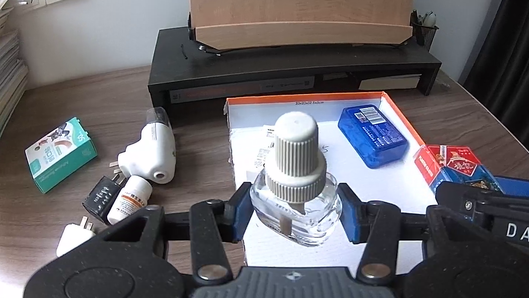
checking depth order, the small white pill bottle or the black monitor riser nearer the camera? small white pill bottle
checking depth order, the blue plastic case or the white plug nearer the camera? white plug
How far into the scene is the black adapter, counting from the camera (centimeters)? 23.7
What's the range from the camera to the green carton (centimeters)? 25.5
